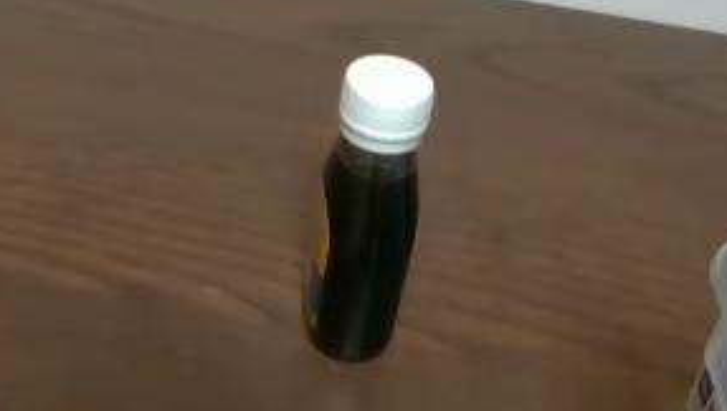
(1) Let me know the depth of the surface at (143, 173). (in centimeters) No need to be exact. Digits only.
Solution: 39
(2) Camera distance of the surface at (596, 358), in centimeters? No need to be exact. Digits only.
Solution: 34
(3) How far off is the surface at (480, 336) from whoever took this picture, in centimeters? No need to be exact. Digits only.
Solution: 34
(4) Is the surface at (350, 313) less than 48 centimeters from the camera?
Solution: yes
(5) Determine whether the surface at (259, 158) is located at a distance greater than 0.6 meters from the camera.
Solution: no
